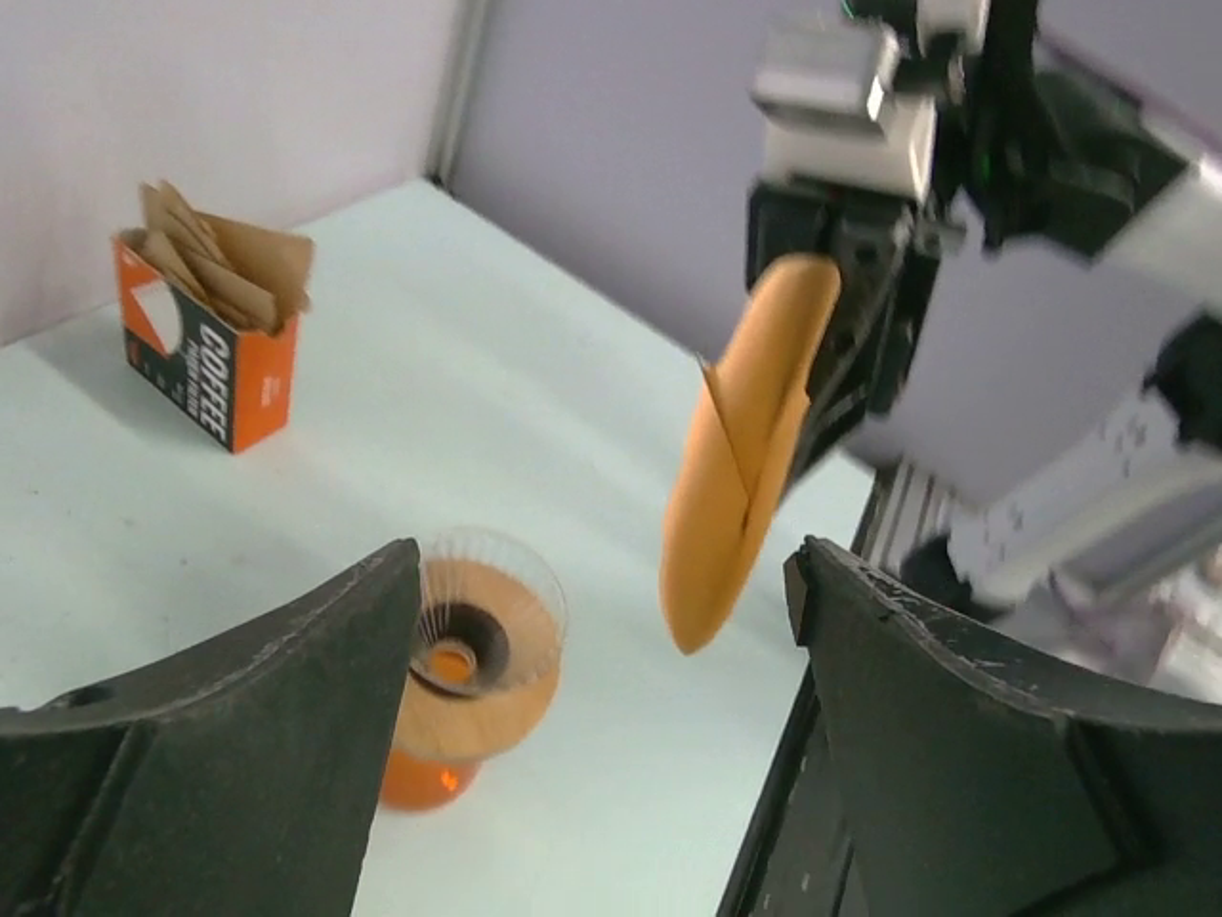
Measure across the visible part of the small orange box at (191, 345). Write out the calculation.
Actual size ≈ 14.8 cm
Edges: (120, 308), (291, 398)
Apparent size = √((291 - 120)² + (398 - 308)²) = 193 px
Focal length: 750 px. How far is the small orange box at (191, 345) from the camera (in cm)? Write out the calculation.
Depth = focal length × actual size / apparent size = 750 × 14.8 / 193 = 57.5 cm
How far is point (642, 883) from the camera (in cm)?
51.1
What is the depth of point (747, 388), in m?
0.233
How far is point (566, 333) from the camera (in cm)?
87.9
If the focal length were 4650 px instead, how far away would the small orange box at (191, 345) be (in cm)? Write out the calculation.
Depth = focal length × actual size / apparent size = 4650 × 14.8 / 193 = 356.6 cm
